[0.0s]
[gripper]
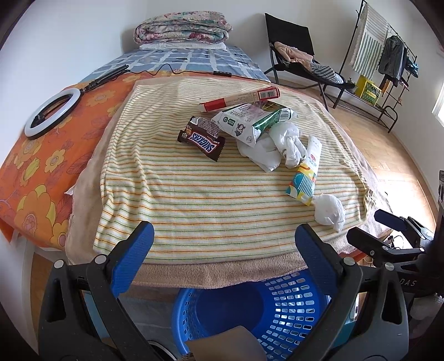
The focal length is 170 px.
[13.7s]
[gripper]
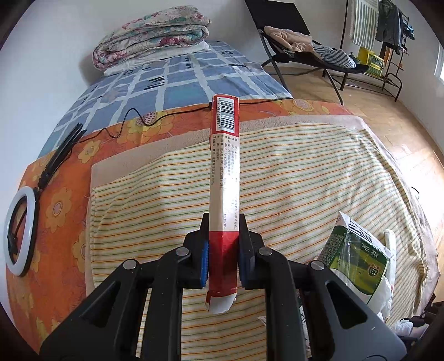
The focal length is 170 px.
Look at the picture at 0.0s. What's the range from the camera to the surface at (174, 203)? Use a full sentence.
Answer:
The depth of the surface at (174, 203) is 8.3 inches.
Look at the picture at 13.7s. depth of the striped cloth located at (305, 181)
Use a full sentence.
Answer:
The striped cloth located at (305, 181) sits 8.9 inches from the camera.
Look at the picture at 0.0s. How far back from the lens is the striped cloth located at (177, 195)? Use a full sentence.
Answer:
The distance between the lens and the striped cloth located at (177, 195) is 8.6 inches.
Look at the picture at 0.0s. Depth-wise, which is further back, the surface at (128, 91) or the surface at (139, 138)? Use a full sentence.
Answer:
Between the surface at (128, 91) and the surface at (139, 138), the object deeper in the scene is the surface at (128, 91).
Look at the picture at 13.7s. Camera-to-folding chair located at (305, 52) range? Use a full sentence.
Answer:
The depth at the folding chair located at (305, 52) is 23.1 inches.
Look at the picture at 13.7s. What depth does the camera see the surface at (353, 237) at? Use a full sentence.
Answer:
The camera's distance to the surface at (353, 237) comes out to 4.8 inches.
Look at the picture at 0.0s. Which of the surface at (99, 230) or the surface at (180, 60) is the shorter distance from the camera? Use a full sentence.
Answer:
Looking at the surface at (99, 230) and the surface at (180, 60), what sits nearer the lens is the surface at (99, 230).
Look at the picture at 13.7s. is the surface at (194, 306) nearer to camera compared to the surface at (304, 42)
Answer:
yes
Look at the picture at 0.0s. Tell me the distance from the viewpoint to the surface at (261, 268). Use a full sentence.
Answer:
Along the camera's viewing axis, the surface at (261, 268) is 7.0 inches out.
